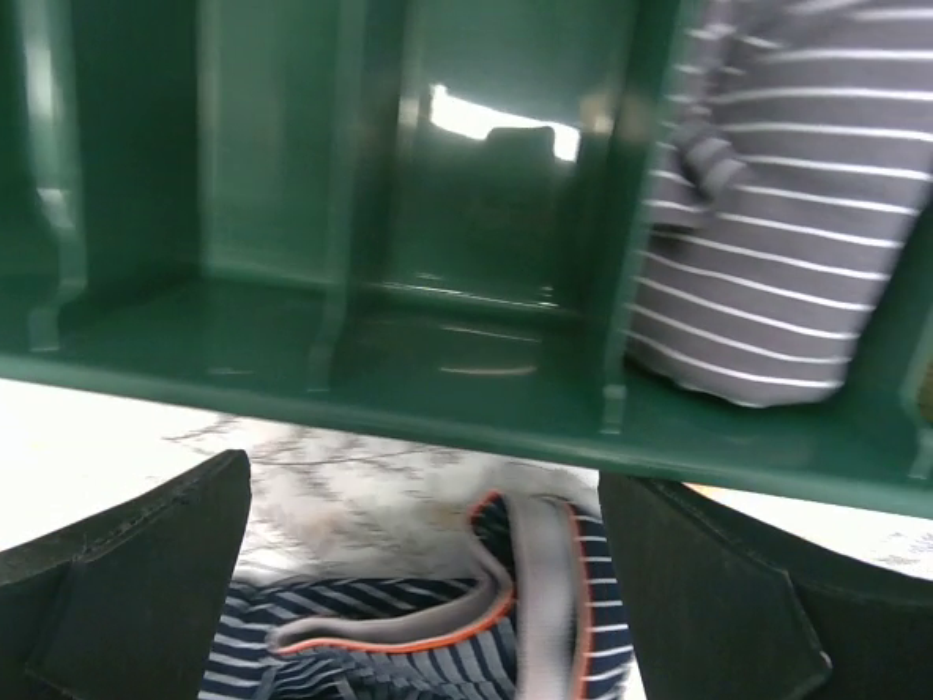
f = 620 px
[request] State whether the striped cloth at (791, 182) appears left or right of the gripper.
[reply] Right.
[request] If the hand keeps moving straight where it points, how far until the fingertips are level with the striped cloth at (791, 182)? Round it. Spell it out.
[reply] One inch.
